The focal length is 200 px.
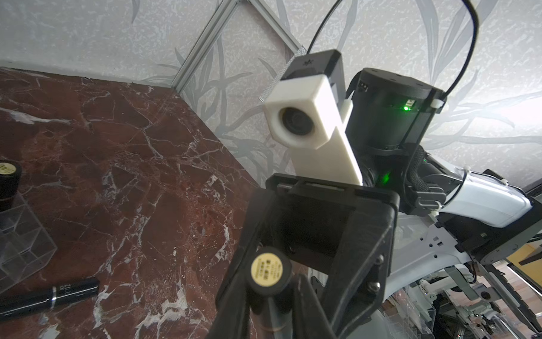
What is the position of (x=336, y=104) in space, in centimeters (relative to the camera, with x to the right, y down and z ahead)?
(3.8, -3.5, 11.5)

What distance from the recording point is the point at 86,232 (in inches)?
10.69

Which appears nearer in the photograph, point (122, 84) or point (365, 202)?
point (365, 202)

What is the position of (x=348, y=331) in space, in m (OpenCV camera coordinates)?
(0.042, 0.083, 0.110)

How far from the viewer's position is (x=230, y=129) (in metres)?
0.775

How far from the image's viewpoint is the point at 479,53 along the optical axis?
55.3 cm

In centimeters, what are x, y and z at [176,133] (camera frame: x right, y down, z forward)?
(-26.2, -9.3, 55.6)

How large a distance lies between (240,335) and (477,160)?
0.859 m

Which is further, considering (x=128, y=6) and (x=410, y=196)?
(x=128, y=6)

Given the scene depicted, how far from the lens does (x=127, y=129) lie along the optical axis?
1.436 feet

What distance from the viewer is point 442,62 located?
578 millimetres

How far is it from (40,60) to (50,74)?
0.048 m

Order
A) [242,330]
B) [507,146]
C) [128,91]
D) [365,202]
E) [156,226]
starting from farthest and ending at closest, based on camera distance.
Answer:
1. [507,146]
2. [128,91]
3. [156,226]
4. [365,202]
5. [242,330]

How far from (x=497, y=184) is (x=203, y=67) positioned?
2.650 feet

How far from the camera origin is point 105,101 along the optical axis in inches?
17.30

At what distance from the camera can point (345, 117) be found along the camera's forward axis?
0.402 ft

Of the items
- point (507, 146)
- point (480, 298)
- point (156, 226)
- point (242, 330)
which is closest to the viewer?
point (242, 330)

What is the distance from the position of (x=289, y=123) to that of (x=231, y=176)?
53.4 cm

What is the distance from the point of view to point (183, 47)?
0.663 metres

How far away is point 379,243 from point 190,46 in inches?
31.22

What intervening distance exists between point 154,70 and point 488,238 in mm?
889

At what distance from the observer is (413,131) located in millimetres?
174

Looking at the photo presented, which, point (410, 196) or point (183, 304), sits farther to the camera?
point (183, 304)
